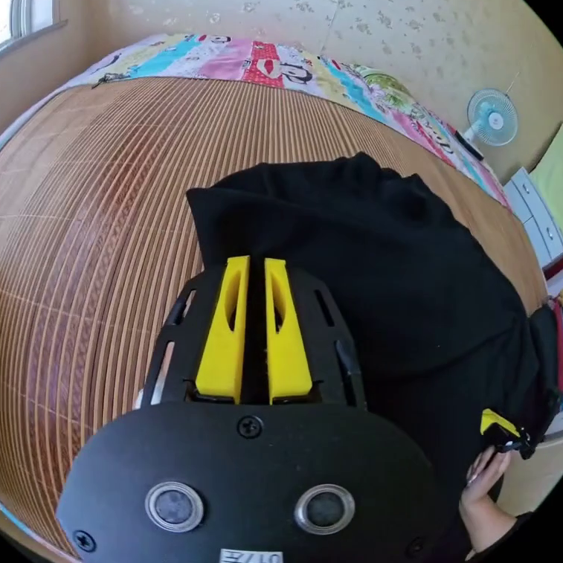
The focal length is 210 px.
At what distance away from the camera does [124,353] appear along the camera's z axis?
0.380 feet

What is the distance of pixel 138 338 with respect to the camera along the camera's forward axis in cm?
12.3

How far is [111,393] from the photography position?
0.101 metres

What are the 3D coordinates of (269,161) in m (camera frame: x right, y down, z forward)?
(-0.011, -0.135, 0.211)

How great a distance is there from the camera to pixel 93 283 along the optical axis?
0.393ft

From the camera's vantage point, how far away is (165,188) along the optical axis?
168 mm

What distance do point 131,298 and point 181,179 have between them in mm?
123

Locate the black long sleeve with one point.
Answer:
[375, 256]

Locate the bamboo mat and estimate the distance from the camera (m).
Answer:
(85, 213), 0.134 m

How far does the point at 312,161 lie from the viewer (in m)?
0.230

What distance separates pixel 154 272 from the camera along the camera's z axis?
141mm

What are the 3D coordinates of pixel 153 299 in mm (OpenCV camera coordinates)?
(-93, 15, 135)

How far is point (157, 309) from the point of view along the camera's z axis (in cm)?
13.4
